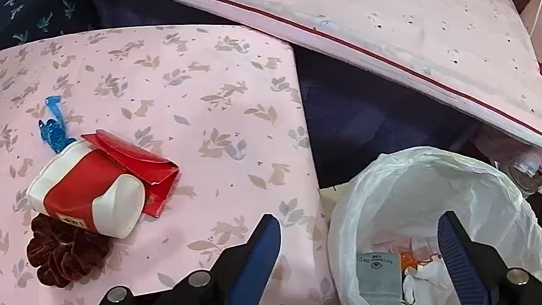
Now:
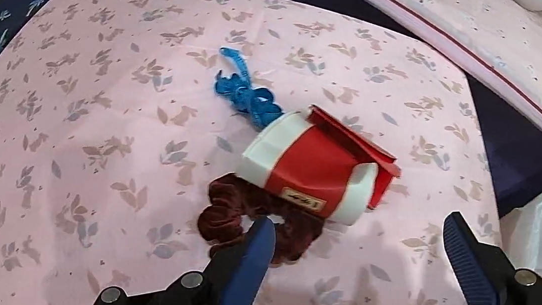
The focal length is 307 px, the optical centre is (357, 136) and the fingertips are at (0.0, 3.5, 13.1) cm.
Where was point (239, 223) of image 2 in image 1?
[48, 249]
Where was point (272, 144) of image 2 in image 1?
[49, 178]
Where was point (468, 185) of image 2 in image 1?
[268, 170]
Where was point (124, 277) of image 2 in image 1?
out of view
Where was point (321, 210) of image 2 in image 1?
[89, 228]
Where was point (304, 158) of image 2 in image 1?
[73, 184]
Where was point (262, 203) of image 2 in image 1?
[61, 229]
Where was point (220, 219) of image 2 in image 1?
[36, 247]
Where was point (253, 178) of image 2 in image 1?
[40, 209]
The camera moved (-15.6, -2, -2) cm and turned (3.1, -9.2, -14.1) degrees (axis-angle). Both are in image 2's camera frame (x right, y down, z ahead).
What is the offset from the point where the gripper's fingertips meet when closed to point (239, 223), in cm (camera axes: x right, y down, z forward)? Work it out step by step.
Same point in image 1: (48, 249)
Lens distortion: too large to triangulate
Depth ≈ 18.7 cm
Right of the camera ≈ -7.8 cm
Down from the camera ≈ 5.8 cm
Offset = (right, down, depth) - fingertips = (-7.8, 5.8, 18.7) - (0.0, 3.5, 13.1) = (-7.8, 2.3, 5.6) cm
Would closing now pinch that exact spot? no
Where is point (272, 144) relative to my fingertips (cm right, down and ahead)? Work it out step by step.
Same point in image 1: (49, 178)
Lens distortion: too large to triangulate
Depth ≈ 19.7 cm
Right of the camera ≈ -5.6 cm
Down from the camera ≈ 0.6 cm
Offset = (right, down, depth) - fingertips = (-5.6, 0.6, 19.7) - (0.0, 3.5, 13.1) = (-5.6, -2.9, 6.6) cm
Would closing now pinch that exact spot? no
